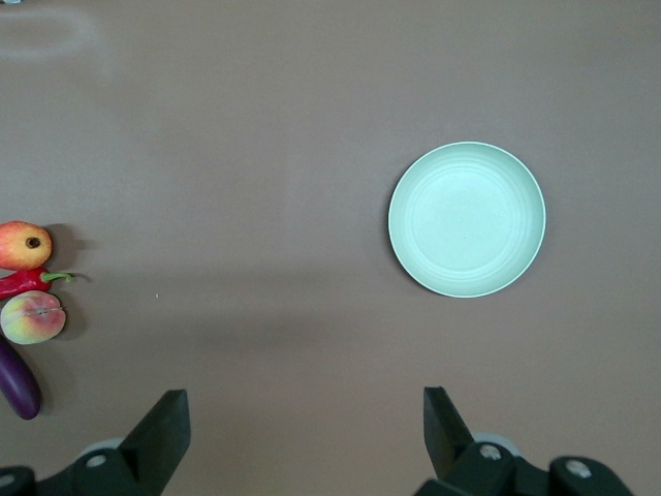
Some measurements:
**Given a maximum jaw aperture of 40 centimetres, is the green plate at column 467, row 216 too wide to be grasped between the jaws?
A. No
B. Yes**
A

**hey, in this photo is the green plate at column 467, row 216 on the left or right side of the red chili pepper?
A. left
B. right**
B

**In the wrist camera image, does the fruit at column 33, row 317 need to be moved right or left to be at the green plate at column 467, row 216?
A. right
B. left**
A

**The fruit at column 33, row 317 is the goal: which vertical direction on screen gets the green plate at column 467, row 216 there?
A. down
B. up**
A

